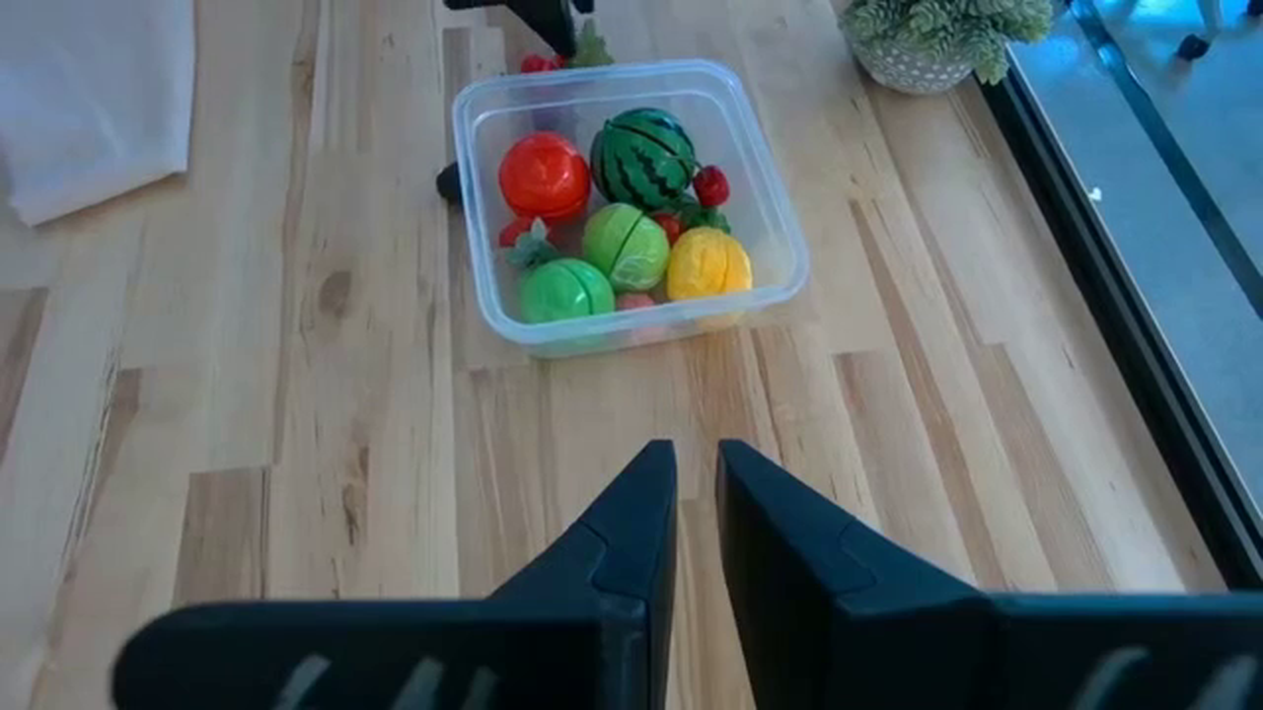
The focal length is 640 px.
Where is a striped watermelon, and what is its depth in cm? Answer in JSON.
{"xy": [642, 160], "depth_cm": 37.9}
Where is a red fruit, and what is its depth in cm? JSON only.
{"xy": [707, 180], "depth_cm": 40.1}
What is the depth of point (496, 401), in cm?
37.4
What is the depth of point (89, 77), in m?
0.443
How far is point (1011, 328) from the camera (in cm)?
42.7
